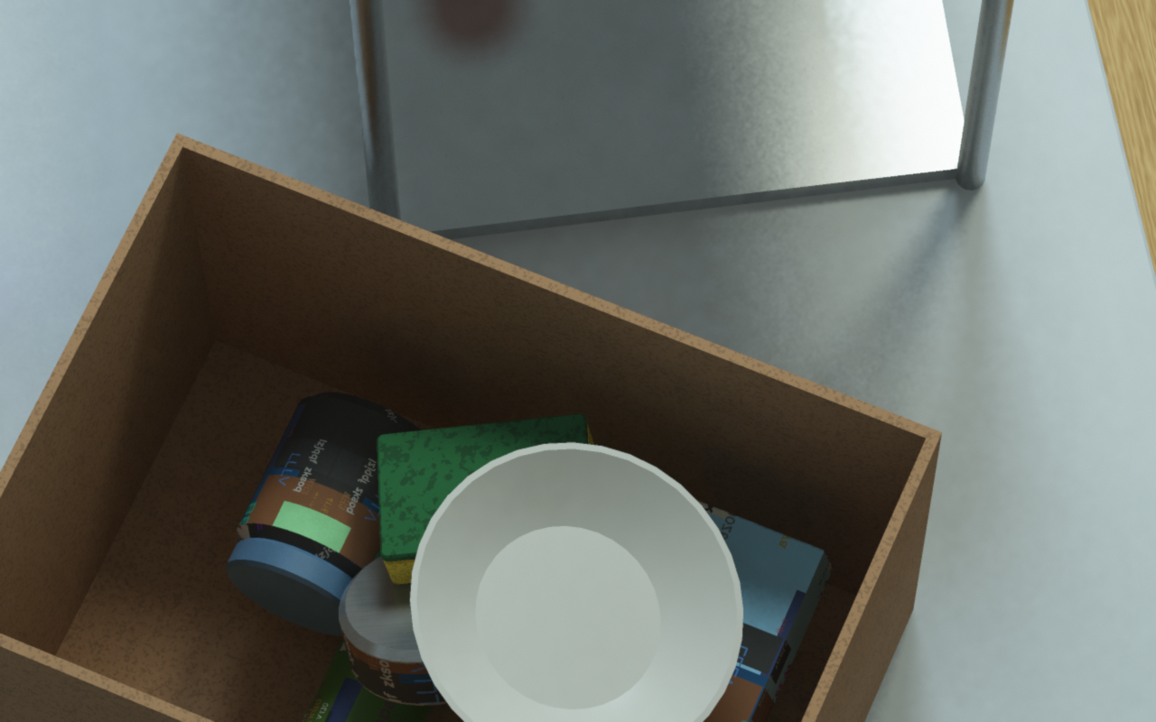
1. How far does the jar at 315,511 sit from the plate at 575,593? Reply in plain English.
I get 0.14 meters.
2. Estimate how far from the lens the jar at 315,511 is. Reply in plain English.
About 2.33 meters.
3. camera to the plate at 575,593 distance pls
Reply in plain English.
The depth is 2.26 meters.
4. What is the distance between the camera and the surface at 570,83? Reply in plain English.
The depth is 2.53 meters.
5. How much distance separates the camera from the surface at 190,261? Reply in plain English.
Roughly 2.38 meters.
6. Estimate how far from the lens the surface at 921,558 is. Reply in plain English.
The depth is 2.36 meters.
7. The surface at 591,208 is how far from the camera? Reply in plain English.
Somewhere near 2.50 meters.
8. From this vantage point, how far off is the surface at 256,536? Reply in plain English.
2.34 meters from the camera.
